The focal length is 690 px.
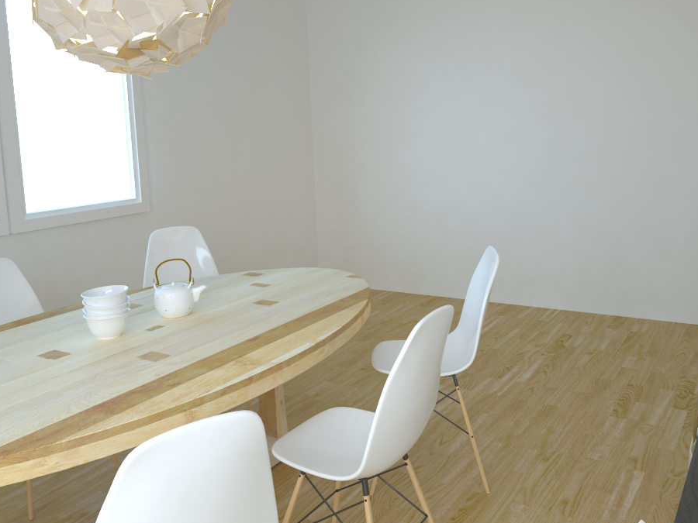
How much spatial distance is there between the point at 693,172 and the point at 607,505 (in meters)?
2.66

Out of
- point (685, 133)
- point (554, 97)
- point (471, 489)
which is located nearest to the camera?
point (471, 489)

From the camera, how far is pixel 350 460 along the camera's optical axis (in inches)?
79.2

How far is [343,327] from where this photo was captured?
2.35m

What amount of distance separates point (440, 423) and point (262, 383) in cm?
152

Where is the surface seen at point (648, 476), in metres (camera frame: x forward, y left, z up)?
(2.73, -1.16, -0.83)

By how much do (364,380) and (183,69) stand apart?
2.42m

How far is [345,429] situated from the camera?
220 centimetres

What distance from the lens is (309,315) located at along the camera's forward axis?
2484 millimetres

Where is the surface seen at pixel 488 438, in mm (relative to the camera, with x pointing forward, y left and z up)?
(3097, -617, -779)

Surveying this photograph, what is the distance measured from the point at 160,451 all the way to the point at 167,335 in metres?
1.18

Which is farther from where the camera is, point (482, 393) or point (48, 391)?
point (482, 393)

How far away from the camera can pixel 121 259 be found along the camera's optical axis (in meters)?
4.29

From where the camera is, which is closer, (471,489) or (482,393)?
(471,489)

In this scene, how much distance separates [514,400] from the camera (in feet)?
11.4

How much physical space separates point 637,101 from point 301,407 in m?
2.95

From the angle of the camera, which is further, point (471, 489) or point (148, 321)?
point (471, 489)

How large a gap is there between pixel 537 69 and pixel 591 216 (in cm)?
110

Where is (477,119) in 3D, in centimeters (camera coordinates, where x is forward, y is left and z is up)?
(507, -96, 106)

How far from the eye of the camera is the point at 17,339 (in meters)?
2.34

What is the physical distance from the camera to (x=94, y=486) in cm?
284

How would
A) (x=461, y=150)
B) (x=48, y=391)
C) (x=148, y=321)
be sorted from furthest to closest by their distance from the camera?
(x=461, y=150) → (x=148, y=321) → (x=48, y=391)

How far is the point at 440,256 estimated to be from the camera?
5459 mm
